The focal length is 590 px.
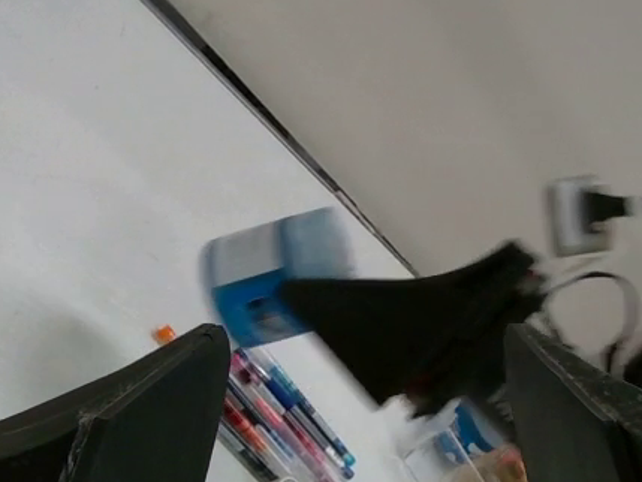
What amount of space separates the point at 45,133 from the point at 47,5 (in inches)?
5.21

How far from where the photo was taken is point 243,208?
1.838 feet

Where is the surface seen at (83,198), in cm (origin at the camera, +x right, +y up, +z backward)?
(-15.8, 2.8, -41.3)

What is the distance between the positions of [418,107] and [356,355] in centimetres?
48.6

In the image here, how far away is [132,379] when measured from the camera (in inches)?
4.20

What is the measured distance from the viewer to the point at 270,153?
657mm

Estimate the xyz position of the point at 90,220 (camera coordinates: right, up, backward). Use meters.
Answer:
(-0.152, 0.013, -0.408)

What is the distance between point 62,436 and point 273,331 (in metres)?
0.240

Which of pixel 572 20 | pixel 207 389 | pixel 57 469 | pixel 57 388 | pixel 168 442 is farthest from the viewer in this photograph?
pixel 572 20

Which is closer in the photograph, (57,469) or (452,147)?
(57,469)

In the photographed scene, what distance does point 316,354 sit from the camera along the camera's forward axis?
1.757 ft

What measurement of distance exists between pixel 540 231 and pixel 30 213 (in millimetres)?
658

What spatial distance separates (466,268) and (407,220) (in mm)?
554

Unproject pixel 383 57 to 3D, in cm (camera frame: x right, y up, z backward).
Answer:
(7.2, 20.5, -66.3)

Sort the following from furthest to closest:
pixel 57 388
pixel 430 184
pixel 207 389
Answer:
1. pixel 430 184
2. pixel 57 388
3. pixel 207 389

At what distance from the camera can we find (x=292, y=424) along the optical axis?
0.453m

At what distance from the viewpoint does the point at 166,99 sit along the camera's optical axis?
0.550 meters

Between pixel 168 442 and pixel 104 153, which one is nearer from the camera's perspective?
pixel 168 442

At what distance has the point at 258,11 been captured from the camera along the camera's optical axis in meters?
0.641

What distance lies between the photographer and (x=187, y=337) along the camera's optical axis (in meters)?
0.134

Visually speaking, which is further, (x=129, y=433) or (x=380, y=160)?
(x=380, y=160)

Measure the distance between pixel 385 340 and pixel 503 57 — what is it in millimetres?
490

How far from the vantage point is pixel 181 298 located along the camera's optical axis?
1.432ft
